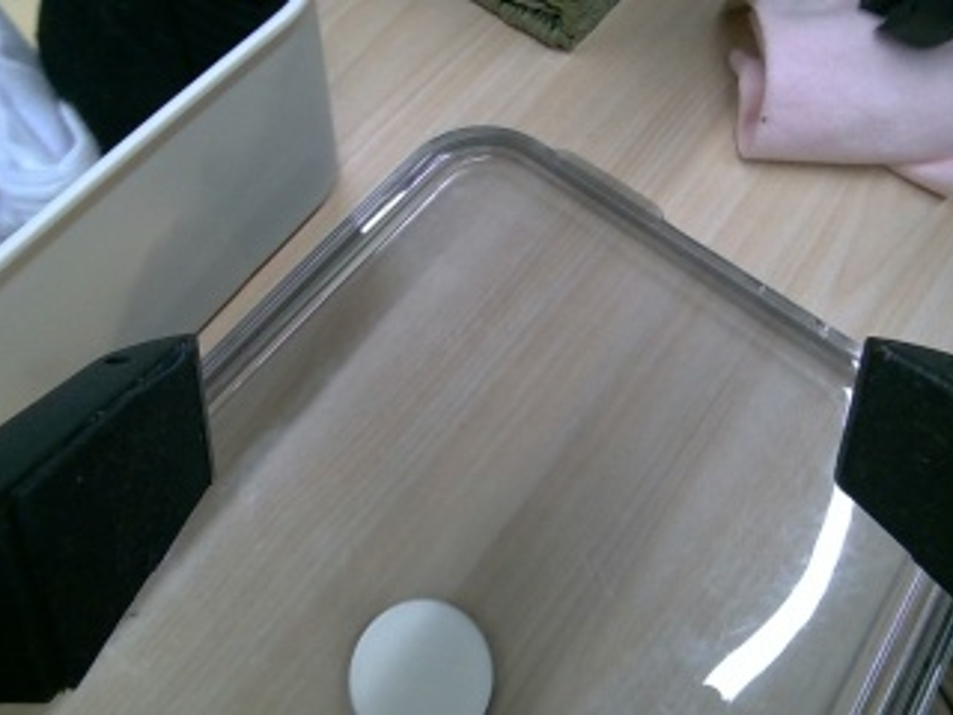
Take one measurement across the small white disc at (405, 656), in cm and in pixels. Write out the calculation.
Physical size: about 3.4 cm
Edges: (352, 656), (489, 656)
Size in the image = 489 - 352 = 137 px
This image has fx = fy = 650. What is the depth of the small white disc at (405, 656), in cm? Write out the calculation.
Distance = focal length * physical size / size in the image = 650 * 3.4 / 137 = 16.1 cm
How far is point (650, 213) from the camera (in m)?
0.215
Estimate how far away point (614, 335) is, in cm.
19.9
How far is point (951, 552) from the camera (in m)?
0.073
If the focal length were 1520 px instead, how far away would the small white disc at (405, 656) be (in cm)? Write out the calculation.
Distance = focal length * physical size / size in the image = 1520 * 3.4 / 137 = 37.7 cm
